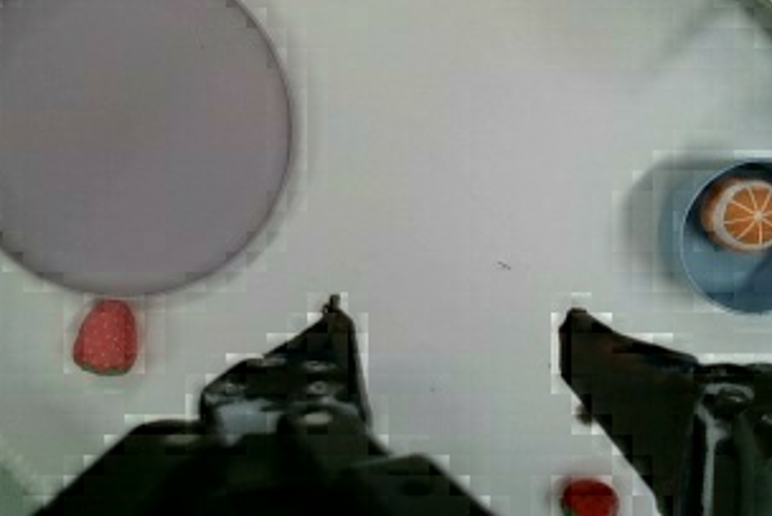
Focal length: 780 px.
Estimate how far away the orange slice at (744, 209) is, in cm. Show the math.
Real size: about 4.6 cm
Edge pixels: (744, 181), (744, 250)
Size in pixels = 250 - 181 = 69 px
Depth = focal length * real size / size in pixels = 780 * 4.6 / 69 = 52.0 cm
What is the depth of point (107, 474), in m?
0.096
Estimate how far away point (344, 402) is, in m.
0.118
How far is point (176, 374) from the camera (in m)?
0.553
